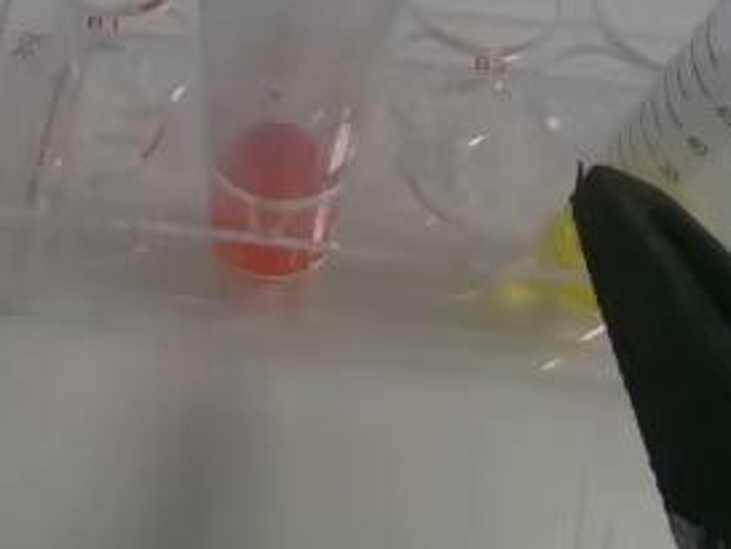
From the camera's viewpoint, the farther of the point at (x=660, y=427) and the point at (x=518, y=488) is the point at (x=518, y=488).
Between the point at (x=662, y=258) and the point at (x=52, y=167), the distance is 6.8 inches.
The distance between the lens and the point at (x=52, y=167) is 9.0 inches.
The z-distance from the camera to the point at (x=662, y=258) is 4.2 inches.
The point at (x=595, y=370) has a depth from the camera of 9.0 inches.
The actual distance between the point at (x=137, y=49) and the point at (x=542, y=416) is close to 5.7 inches.
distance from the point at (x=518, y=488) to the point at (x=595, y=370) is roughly 1.4 inches
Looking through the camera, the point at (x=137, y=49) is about 9.4 inches away.
